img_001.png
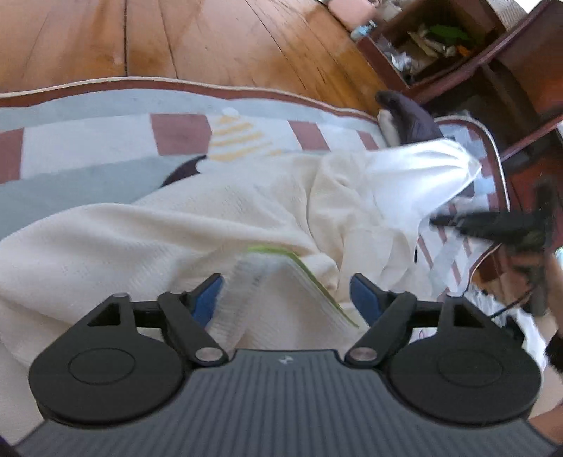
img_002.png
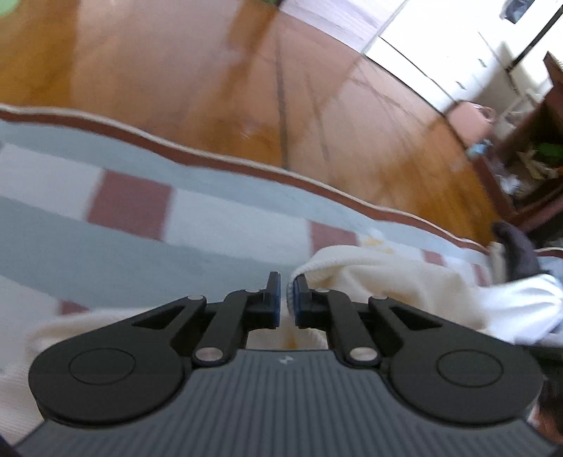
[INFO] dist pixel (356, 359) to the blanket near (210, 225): 180 mm
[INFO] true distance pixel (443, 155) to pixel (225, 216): 812 mm
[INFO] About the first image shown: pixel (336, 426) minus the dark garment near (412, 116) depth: -517 mm
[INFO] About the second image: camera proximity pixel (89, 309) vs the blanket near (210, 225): Pixel (89, 309)
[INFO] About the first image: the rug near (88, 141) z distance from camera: 177 mm
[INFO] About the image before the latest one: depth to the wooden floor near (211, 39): 344 mm
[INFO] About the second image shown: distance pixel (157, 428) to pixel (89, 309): 145 mm
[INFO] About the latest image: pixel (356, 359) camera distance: 58 mm
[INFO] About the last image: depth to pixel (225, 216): 228 mm
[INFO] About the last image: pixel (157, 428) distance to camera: 36 mm
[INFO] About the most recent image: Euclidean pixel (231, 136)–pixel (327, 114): 218 mm
